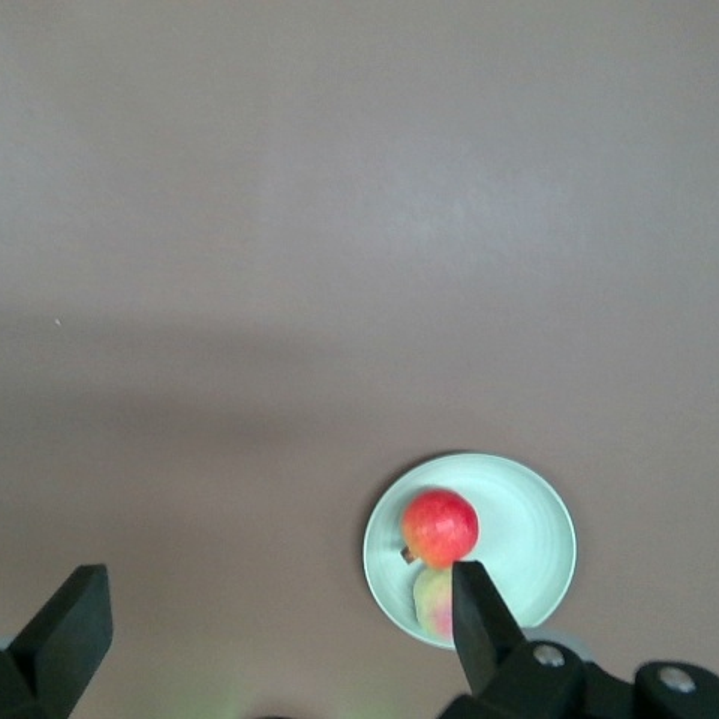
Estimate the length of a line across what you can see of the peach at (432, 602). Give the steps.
Actual size ≈ 7.1 cm
Opposite edges: (432, 568), (432, 634)
Apparent size = 634 - 568 = 66 px
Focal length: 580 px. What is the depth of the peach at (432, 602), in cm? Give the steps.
Distance = focal length × actual size / apparent size = 580 × 7.1 / 66 = 62.4 cm
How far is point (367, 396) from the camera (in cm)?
62.0
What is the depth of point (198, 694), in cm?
69.5
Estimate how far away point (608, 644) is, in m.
0.653
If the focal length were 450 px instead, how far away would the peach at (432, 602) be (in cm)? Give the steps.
Distance = focal length × actual size / apparent size = 450 × 7.1 / 66 = 48.4 cm
